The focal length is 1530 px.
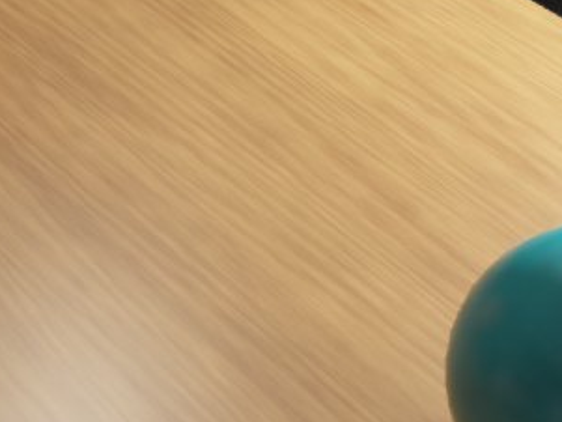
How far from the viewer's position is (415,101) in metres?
0.40

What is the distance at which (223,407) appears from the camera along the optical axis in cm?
30.8

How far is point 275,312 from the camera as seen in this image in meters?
0.33

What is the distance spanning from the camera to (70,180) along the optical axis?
1.197ft
